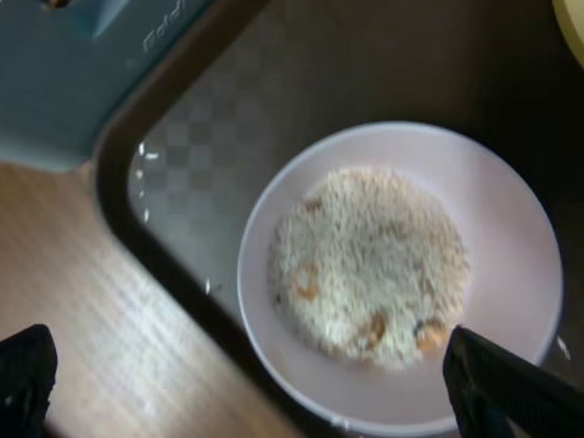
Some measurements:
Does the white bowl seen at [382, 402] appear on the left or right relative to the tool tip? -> right
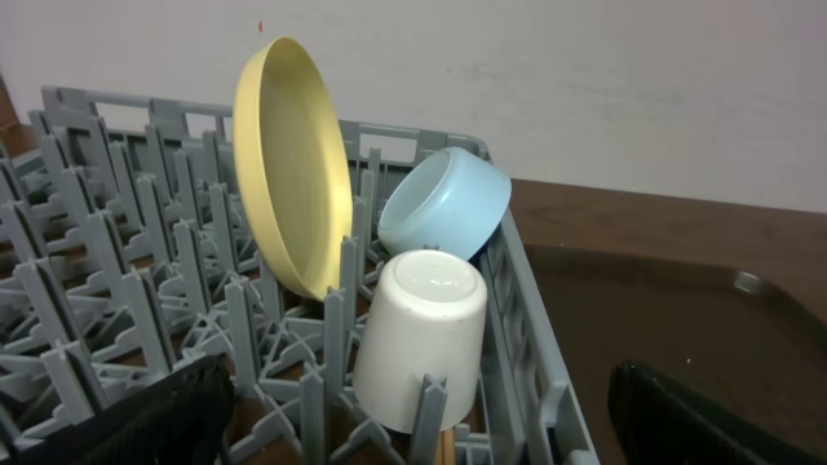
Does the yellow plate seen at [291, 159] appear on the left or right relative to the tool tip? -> left
